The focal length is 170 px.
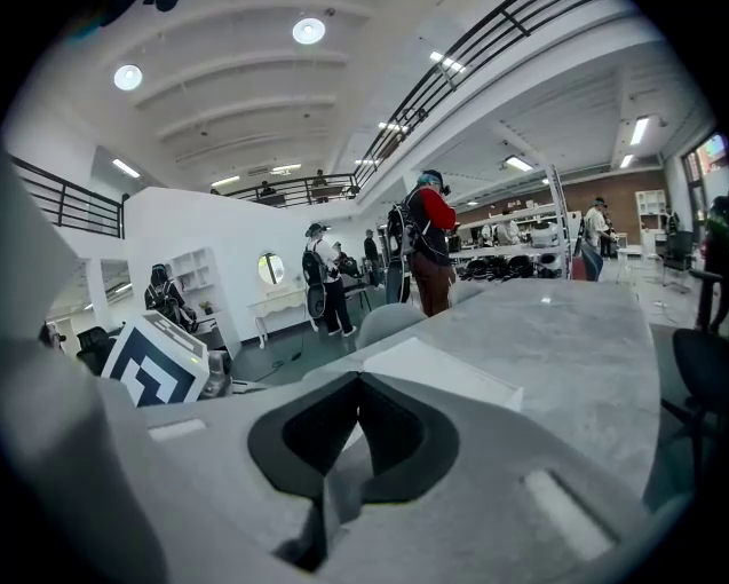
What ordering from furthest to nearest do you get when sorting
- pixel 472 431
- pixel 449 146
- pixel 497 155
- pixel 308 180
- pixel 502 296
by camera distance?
pixel 308 180 → pixel 497 155 → pixel 449 146 → pixel 502 296 → pixel 472 431

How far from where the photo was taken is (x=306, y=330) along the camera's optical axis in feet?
9.990

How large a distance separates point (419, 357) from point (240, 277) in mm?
3337

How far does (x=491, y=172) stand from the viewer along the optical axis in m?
3.186

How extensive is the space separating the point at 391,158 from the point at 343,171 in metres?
2.252

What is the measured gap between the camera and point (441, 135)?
1853 millimetres

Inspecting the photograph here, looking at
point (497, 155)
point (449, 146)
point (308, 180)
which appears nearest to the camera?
point (449, 146)

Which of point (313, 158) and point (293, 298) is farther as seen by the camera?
point (313, 158)

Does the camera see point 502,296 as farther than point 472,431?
Yes

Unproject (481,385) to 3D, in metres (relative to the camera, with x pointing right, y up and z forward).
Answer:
(0.167, -0.134, 0.203)

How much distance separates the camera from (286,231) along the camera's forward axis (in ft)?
9.917

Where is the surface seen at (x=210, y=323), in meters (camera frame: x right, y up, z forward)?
(-2.460, -0.511, 2.187)

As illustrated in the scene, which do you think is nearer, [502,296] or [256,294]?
[502,296]

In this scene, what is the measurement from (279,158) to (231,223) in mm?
3312

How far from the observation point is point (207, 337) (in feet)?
7.839

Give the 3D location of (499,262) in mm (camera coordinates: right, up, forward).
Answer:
(1977, 422, 2135)

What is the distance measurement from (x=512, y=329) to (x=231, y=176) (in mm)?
6714

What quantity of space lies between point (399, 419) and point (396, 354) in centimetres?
28.9

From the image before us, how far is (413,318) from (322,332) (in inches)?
93.63

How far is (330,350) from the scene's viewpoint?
84.81 inches

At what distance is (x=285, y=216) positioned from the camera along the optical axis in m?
2.998

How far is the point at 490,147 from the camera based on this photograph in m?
2.170

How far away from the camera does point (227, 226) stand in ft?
8.234
